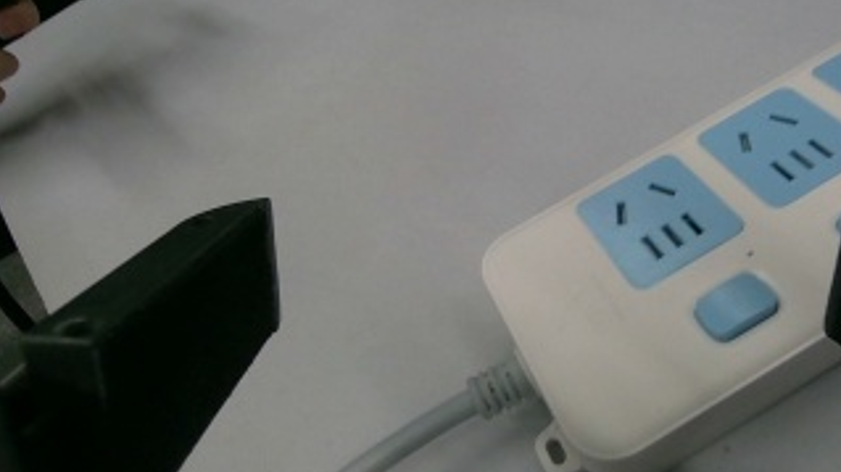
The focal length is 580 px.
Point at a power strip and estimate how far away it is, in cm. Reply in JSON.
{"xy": [657, 283], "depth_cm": 14.6}
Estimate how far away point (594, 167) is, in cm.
21.4
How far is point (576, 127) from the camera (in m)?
0.230
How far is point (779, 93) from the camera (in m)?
0.172
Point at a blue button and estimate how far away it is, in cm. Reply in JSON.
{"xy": [739, 304], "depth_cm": 13.5}
